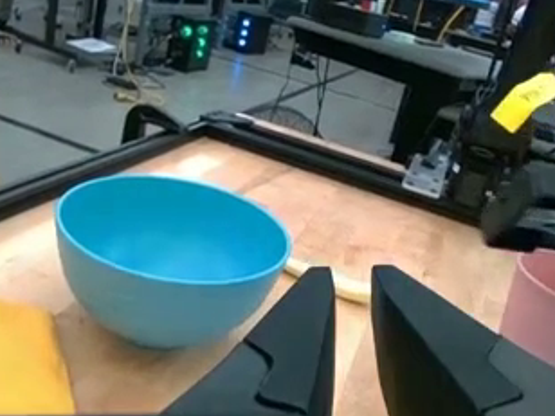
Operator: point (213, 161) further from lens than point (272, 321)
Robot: Yes.
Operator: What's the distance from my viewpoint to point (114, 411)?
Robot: Approximately 33.1 centimetres.
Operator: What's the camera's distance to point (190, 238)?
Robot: Approximately 45.5 centimetres.
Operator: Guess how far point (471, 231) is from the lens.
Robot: Approximately 73.0 centimetres.
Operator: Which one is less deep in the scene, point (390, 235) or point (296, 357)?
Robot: Point (296, 357).
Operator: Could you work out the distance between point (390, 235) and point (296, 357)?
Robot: Approximately 60.8 centimetres.
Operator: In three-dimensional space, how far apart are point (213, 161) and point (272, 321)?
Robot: Approximately 69.0 centimetres.
